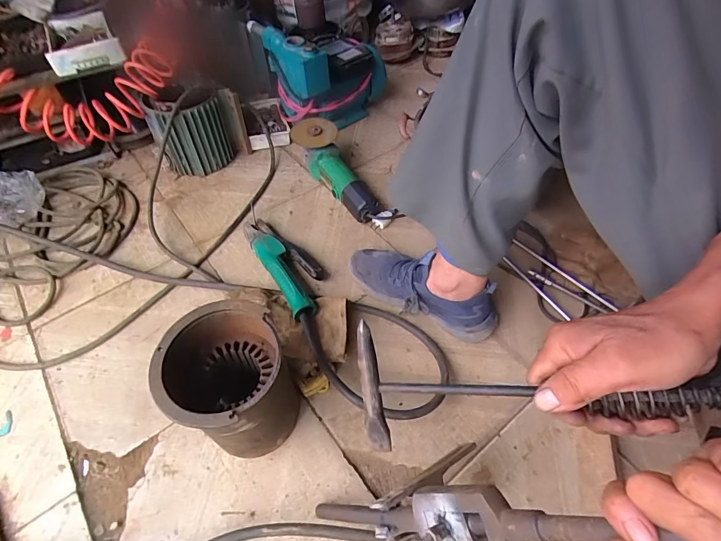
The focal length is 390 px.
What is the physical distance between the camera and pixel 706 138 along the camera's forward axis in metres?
0.310

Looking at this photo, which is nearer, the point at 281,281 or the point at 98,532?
the point at 98,532

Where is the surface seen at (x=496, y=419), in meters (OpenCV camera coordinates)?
(0.198, 0.218, 0.573)

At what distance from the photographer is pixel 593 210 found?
363 millimetres

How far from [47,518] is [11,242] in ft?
1.800

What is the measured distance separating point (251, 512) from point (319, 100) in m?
0.805

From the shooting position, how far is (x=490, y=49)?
371 millimetres

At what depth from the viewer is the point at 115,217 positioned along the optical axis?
32.76 inches

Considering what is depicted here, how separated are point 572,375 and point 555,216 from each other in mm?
601

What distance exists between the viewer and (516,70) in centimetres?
34.1

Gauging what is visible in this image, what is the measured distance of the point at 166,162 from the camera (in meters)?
0.896

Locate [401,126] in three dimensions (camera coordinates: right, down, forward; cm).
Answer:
(8.1, -28.5, 77.9)

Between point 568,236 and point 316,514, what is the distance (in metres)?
0.619

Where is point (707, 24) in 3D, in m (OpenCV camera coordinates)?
(0.263, -0.187, 0.297)

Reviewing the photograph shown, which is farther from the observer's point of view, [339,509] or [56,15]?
[56,15]

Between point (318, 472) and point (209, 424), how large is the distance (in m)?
0.207

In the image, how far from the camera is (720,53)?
29.9 centimetres

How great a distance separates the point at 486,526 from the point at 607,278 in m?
0.559

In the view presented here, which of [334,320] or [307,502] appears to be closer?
[307,502]

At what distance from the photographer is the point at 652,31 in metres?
0.306

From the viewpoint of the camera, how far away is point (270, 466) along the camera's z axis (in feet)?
1.753

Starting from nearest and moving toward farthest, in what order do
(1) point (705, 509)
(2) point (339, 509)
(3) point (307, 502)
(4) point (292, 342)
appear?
(1) point (705, 509) → (2) point (339, 509) → (3) point (307, 502) → (4) point (292, 342)

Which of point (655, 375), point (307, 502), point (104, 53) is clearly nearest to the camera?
point (655, 375)
